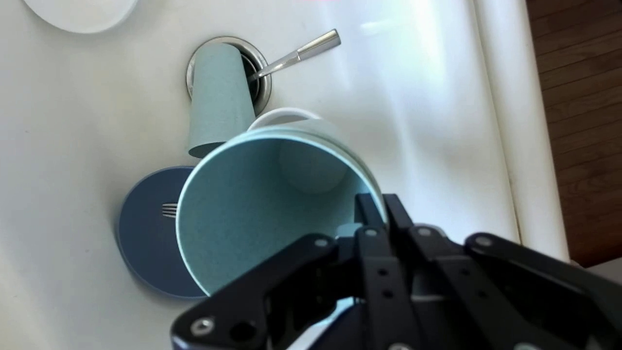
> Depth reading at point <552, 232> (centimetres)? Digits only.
30.8
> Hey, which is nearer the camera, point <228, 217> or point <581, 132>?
point <228, 217>
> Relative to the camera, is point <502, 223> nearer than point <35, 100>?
Yep.
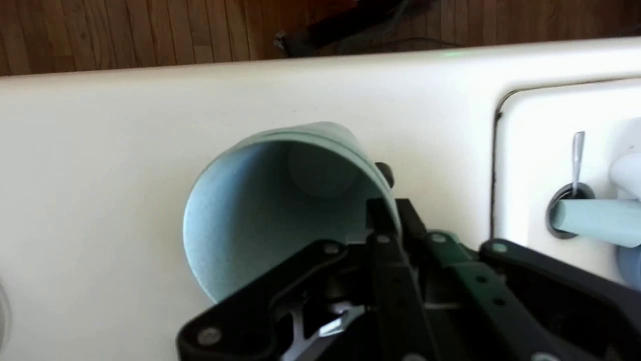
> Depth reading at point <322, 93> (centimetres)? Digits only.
36.4
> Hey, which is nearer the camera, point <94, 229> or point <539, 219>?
point <94, 229>
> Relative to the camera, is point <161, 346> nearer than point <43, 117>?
Nope.
